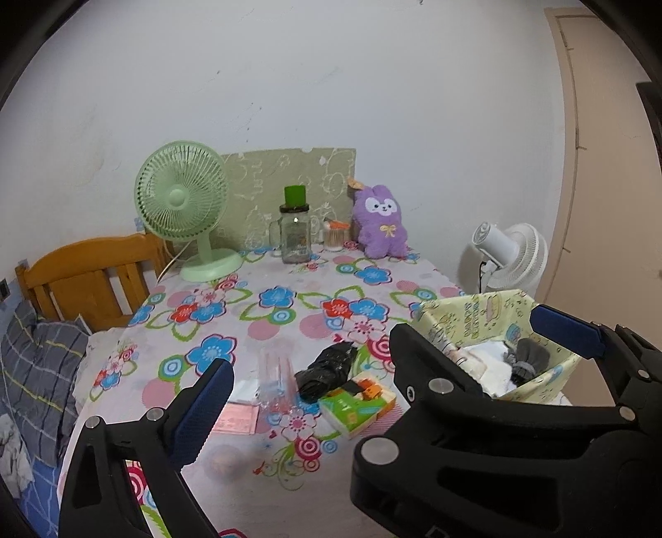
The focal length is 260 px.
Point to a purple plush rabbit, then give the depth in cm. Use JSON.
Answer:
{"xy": [381, 224], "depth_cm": 63.4}

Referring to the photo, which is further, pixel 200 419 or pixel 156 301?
pixel 156 301

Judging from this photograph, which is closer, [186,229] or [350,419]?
[350,419]

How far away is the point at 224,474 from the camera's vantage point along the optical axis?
18.9cm

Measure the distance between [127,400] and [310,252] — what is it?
509mm

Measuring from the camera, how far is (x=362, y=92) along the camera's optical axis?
0.558m

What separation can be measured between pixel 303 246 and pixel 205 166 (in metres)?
0.296

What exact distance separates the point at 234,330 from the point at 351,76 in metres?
0.707

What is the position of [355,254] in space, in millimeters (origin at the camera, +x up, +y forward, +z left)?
(92, 674, -57)

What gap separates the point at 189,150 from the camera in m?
0.376

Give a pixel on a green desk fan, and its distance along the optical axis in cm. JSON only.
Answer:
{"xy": [182, 207], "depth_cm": 41.6}

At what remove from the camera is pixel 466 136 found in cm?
66.5

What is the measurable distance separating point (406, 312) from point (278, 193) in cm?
47.5

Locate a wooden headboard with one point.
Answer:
[91,277]

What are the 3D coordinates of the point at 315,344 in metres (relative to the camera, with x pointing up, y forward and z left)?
(-0.082, 0.370, 0.028)

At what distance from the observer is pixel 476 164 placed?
2.363 ft

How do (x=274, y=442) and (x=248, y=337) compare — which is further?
(x=248, y=337)

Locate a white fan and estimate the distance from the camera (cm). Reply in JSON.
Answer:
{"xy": [509, 257], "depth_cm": 69.6}

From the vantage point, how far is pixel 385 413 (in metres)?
0.257

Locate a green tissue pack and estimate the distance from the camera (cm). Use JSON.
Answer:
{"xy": [356, 406], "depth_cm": 24.8}

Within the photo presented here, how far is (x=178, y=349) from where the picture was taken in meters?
0.344

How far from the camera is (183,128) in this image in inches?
19.75

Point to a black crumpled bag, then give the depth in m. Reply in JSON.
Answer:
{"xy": [327, 368], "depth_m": 0.275}
